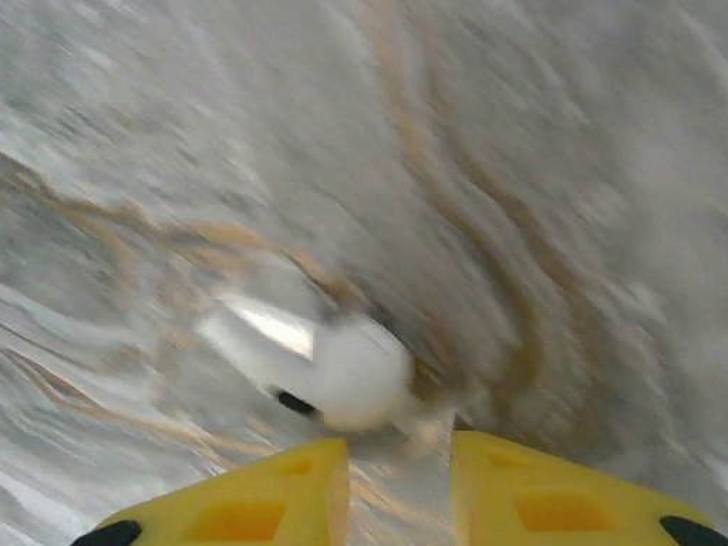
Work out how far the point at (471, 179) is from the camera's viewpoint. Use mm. 79 mm.
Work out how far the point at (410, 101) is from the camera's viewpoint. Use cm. 7.7 cm.
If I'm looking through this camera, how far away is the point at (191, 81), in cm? 8.5 cm.
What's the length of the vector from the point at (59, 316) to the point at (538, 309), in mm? 87 mm.
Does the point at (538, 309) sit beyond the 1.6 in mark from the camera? Yes.
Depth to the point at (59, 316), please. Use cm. 10.8 cm.
